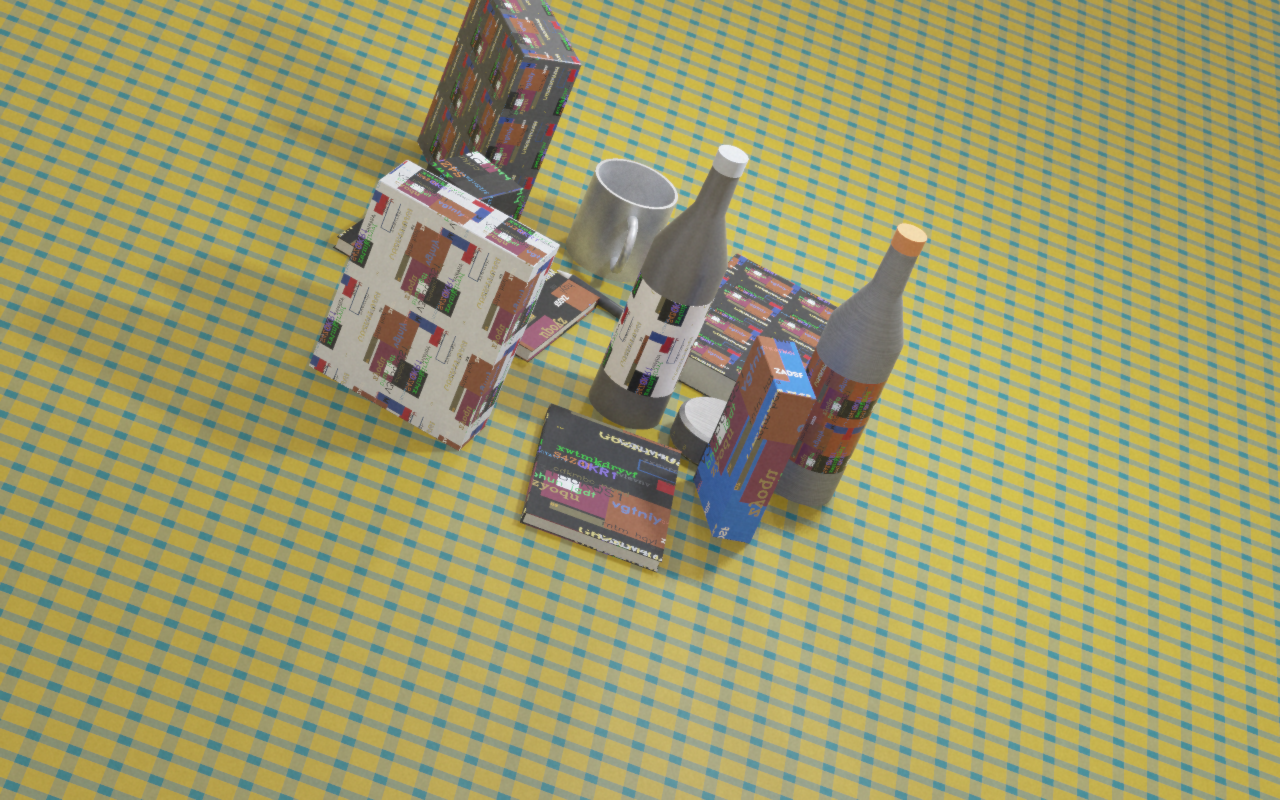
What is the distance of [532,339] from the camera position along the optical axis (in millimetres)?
3897

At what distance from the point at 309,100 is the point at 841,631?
889 millimetres

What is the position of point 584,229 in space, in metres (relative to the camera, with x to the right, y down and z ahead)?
(-0.057, -0.176, 4.067)

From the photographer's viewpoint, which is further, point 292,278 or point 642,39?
point 642,39

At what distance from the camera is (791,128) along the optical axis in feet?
14.783

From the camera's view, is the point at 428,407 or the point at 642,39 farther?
the point at 642,39

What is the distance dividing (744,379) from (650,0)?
3.337ft

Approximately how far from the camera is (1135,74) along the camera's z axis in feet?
16.297

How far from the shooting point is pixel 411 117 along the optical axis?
421.0cm

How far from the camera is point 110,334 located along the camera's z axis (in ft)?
12.026

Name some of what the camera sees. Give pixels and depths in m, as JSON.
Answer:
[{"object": "box", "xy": [754, 439], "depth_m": 3.691}, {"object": "bottle", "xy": [668, 304], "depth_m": 3.778}]

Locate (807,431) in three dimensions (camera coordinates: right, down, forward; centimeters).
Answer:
(16.2, 3.0, 381.2)

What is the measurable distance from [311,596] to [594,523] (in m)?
0.338

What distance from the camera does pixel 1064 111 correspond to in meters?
4.803

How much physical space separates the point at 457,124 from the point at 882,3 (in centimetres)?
95.2

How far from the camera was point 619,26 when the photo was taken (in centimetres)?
456.3

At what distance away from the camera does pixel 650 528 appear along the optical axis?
3.695 meters

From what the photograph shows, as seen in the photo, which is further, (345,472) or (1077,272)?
(1077,272)
